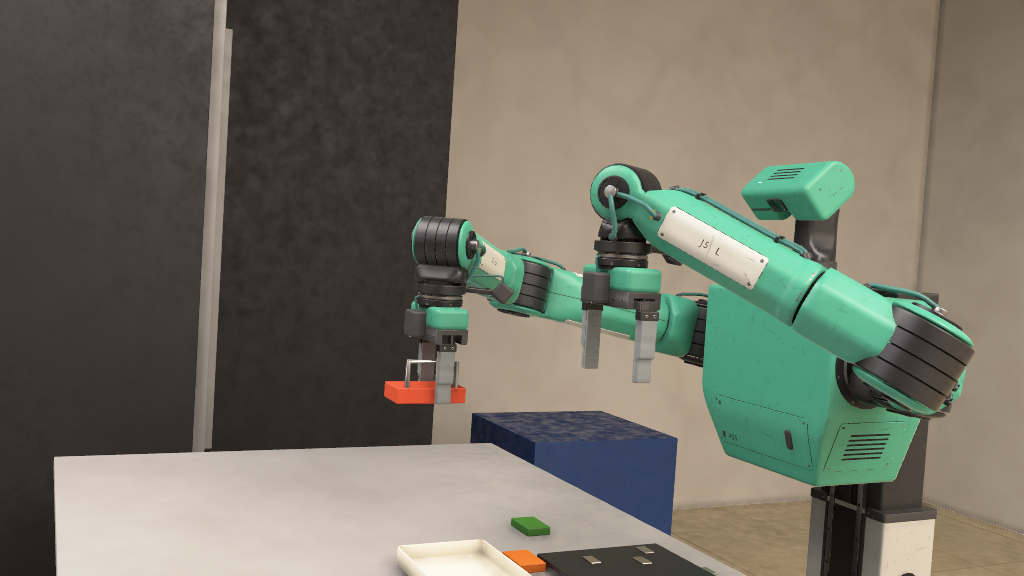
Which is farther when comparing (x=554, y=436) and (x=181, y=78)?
(x=554, y=436)

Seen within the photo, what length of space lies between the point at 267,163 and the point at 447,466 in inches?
68.41

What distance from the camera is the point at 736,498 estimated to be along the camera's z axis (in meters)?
5.536

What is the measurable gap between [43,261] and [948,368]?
179.7 cm

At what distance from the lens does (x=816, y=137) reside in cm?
560.3

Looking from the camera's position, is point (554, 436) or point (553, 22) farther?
point (553, 22)

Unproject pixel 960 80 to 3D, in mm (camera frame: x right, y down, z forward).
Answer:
(2640, -1221, 5785)

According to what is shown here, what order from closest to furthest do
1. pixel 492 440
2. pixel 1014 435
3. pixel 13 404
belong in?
pixel 13 404, pixel 492 440, pixel 1014 435

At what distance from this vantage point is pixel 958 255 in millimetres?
5751

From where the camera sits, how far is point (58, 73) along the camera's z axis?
81.28 inches

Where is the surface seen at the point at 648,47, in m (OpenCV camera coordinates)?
(0.706, -1.245, 5.088)

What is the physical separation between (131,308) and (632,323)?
3.686 ft

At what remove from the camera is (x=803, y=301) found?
1056 millimetres

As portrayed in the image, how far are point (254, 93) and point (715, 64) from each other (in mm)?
2840

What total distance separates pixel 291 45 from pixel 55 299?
1512 mm

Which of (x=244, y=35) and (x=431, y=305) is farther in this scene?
(x=244, y=35)

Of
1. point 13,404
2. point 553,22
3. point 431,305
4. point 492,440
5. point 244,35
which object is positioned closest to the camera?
point 431,305

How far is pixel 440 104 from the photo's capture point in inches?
140.44

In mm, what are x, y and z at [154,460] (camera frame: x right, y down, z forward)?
(-663, 320, 1823)

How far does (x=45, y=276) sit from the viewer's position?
81.91 inches

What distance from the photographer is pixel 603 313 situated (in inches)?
68.36

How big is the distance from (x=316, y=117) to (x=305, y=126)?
0.165ft

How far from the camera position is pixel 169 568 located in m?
1.262
